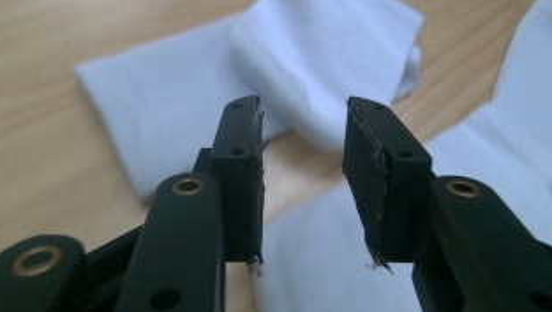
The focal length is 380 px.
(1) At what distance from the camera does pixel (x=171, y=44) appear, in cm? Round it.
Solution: It's 18 centimeters away.
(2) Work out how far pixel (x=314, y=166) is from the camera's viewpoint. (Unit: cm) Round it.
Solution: 17 centimeters.
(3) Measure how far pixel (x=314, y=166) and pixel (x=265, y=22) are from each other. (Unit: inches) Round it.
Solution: Around 3 inches, point to point.
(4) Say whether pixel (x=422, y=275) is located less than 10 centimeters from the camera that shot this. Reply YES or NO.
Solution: YES
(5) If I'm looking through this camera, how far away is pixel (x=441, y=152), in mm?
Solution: Depth: 176 millimeters.
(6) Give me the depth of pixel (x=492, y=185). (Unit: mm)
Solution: 171 millimeters or so.
